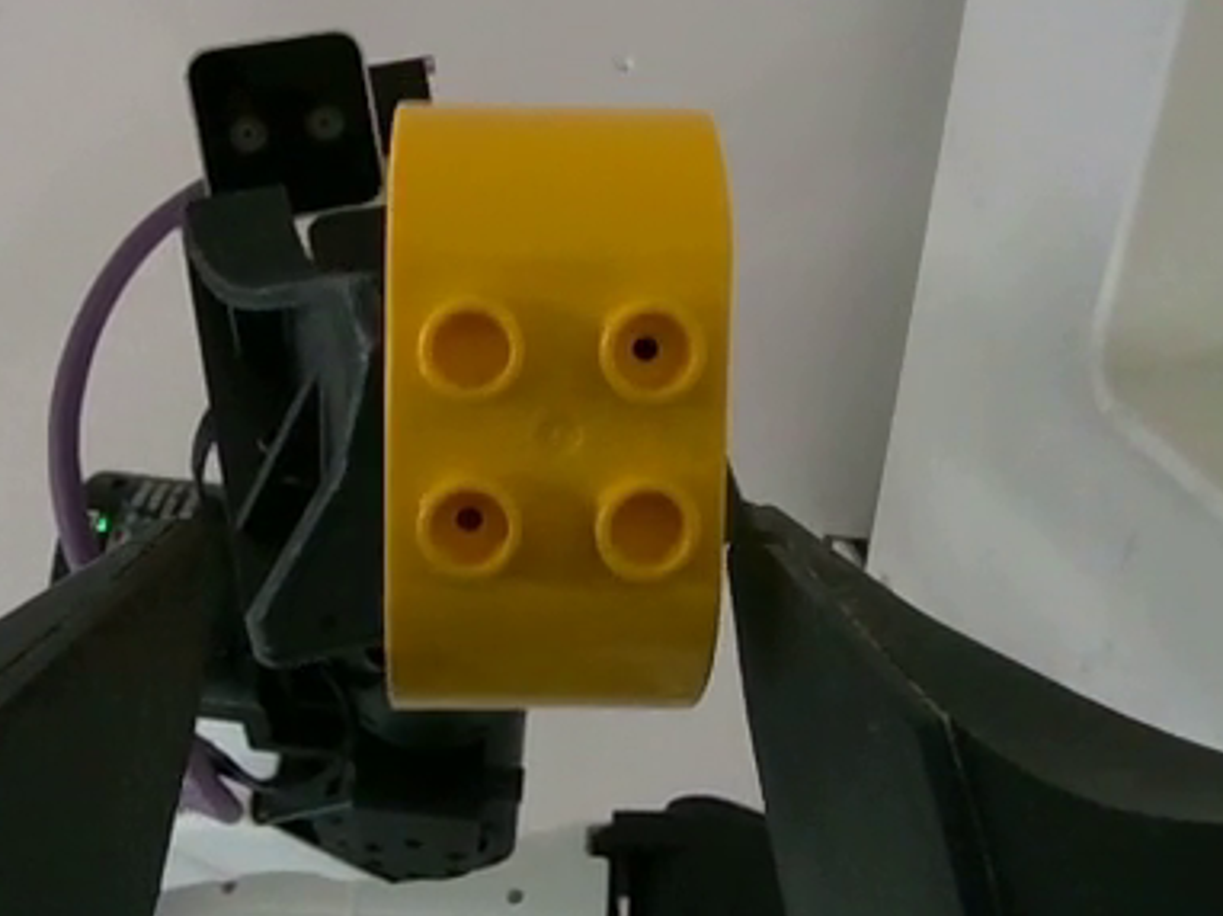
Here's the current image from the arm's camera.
Q1. I'm curious how wide the rounded yellow lego at [555, 235] is. Measure in millimeters. No need to be exact.
A1. I'd put it at 34 mm.

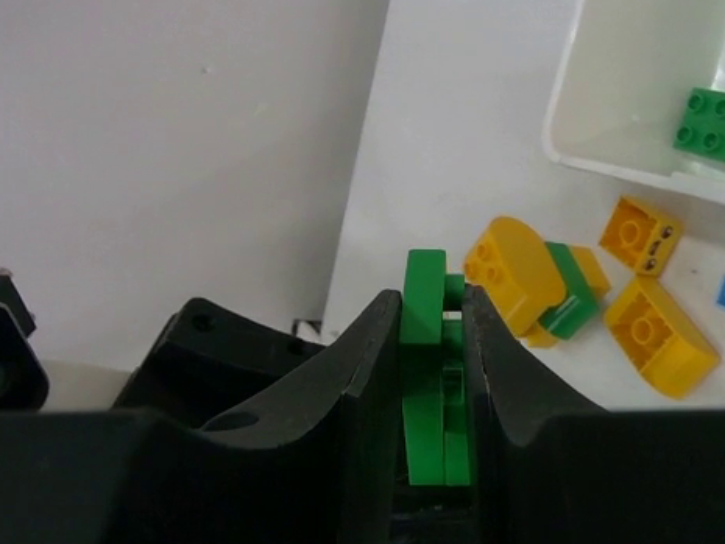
Q2. I'm curious how wide the yellow-orange lego at [658, 335] is. Measure in millimeters. No need to be exact.
A2. I'd put it at 35 mm.

